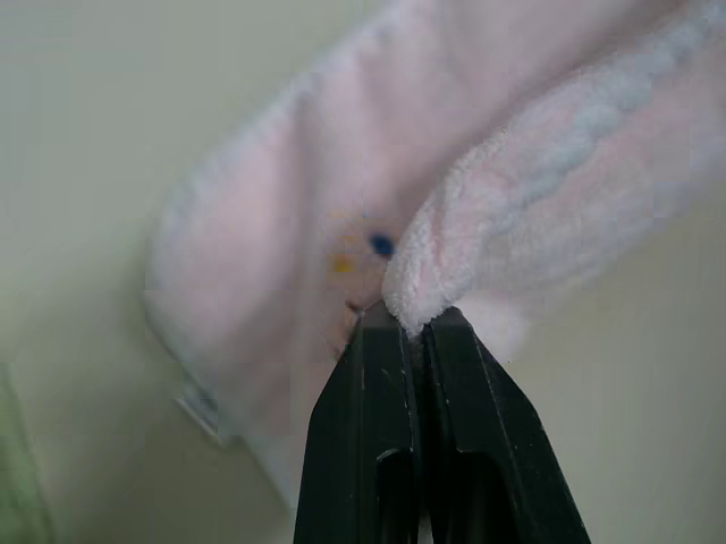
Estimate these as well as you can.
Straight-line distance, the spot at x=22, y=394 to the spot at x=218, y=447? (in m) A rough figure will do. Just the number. 0.08
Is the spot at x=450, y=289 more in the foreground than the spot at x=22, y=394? Yes
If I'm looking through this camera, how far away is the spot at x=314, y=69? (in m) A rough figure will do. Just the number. 0.19
